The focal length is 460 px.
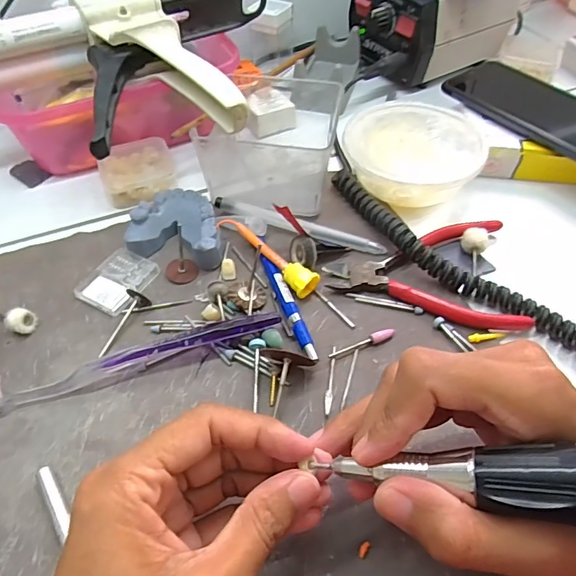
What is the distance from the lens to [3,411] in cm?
25.4

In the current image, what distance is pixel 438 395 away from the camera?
0.157m

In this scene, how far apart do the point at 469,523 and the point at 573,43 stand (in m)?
0.502

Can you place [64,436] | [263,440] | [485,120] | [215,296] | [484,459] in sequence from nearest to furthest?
[484,459]
[263,440]
[64,436]
[215,296]
[485,120]

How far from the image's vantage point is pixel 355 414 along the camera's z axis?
202mm

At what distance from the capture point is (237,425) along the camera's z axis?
0.180 m

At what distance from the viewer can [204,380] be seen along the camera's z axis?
0.265 meters

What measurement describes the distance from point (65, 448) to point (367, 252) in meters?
0.217

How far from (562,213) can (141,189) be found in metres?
0.323

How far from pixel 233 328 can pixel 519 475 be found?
0.164 metres

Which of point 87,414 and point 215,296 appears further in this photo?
point 215,296

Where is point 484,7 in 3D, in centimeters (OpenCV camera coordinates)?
(18.2, -25.9, 42.8)

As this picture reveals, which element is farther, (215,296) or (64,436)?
(215,296)

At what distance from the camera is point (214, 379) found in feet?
0.869

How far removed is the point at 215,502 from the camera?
20.2 cm

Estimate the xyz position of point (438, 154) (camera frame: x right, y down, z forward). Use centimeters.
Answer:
(11.5, -10.2, 35.3)

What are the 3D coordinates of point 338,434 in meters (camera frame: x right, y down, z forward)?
(0.022, 0.064, 0.200)

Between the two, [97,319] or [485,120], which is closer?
[97,319]

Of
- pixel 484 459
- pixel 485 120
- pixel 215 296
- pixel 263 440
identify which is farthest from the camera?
pixel 485 120

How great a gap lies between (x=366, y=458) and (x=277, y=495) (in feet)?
0.124

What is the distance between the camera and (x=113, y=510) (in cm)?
15.6

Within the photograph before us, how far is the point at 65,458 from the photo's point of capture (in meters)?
0.237

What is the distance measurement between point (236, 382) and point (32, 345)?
0.417ft
